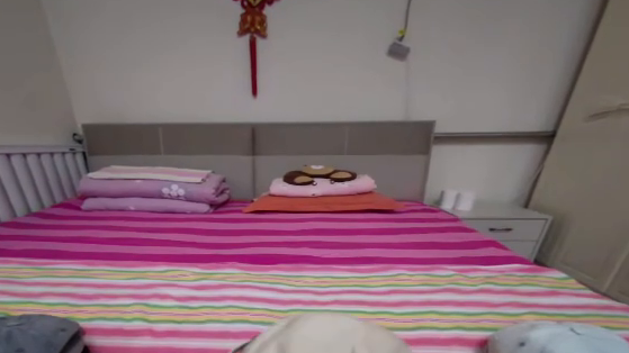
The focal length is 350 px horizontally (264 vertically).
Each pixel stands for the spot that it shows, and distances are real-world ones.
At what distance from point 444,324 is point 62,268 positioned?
96.4 cm

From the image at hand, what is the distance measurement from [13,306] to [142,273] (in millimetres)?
290

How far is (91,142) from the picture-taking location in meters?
2.24

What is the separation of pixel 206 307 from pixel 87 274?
1.301 ft

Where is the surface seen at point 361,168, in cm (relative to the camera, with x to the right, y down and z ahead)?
(26.3, -4.8, 223.3)

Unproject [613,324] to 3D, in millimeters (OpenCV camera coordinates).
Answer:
(561, 362, 653)

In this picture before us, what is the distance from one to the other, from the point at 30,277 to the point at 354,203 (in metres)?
1.36

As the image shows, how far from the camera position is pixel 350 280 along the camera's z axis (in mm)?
855

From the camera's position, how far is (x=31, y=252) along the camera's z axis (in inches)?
38.22

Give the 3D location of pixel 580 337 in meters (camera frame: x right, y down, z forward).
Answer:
(0.354, 0.277, 0.450)

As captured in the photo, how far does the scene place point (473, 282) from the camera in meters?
0.87

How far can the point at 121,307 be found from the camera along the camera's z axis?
2.074 ft

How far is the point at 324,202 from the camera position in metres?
1.77

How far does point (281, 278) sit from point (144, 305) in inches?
13.61

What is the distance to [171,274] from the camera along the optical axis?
0.83 m

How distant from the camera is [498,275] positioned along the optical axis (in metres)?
0.94

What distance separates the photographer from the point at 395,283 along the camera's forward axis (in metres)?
0.84
